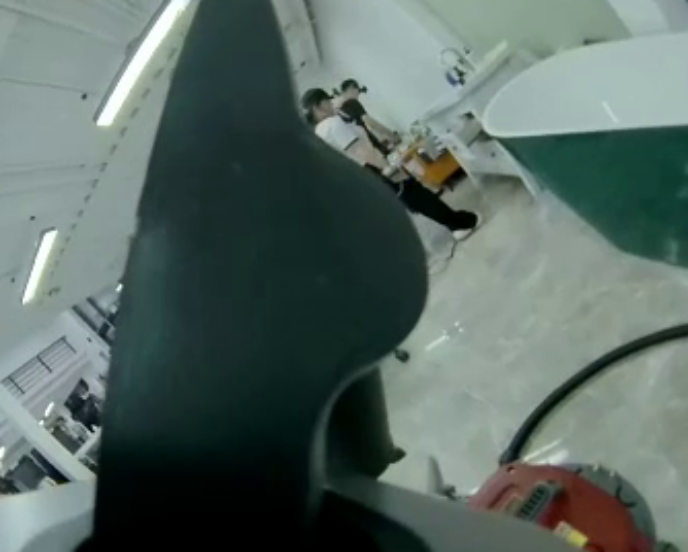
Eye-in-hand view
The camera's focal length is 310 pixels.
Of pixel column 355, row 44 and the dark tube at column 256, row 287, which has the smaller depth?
the dark tube at column 256, row 287
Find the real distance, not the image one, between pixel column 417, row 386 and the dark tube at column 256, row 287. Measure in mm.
around 1483 mm
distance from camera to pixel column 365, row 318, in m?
around 0.085 m
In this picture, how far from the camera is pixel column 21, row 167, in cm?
around 159.2 cm
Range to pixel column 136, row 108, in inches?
around 98.5 in
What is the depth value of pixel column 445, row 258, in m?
around 2.258 m
